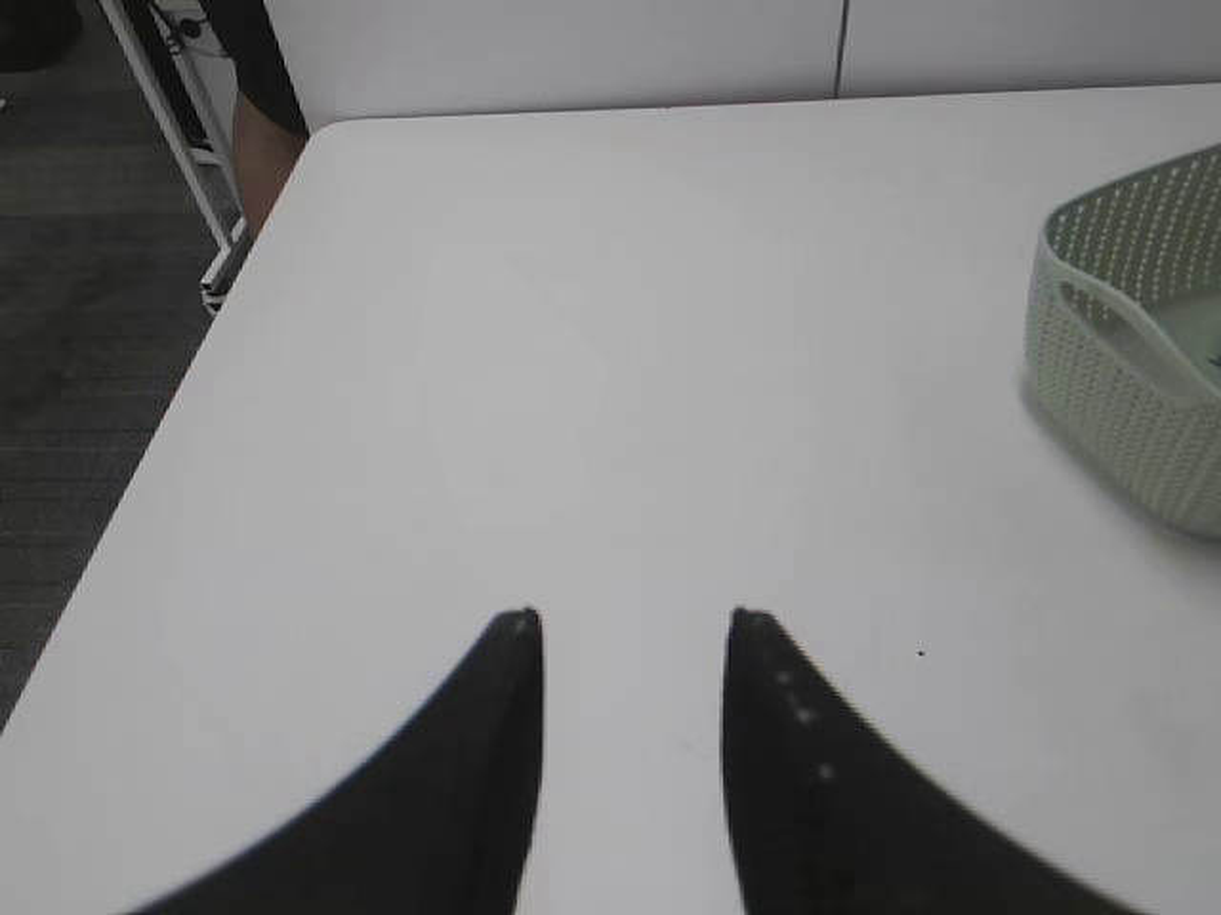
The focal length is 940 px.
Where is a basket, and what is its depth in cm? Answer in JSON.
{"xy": [1126, 363], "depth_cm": 36.1}
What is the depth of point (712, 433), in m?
0.451
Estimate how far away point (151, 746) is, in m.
0.374
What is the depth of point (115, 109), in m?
2.123
